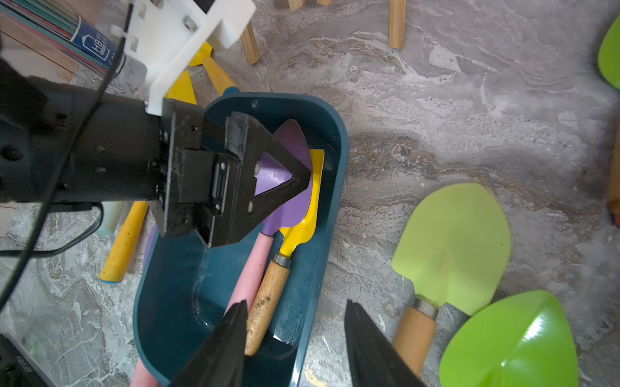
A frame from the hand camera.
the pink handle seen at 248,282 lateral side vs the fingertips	Left
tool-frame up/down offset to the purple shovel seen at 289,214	Down 3.2 cm
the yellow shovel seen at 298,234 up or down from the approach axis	Down
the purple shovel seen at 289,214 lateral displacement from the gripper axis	Left 1.0 cm
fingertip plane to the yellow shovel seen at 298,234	11.2 cm
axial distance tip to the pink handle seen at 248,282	9.0 cm
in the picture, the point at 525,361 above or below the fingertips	Below
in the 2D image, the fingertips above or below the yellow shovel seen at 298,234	Below
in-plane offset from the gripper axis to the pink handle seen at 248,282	Left 4.9 cm / down 8.3 cm
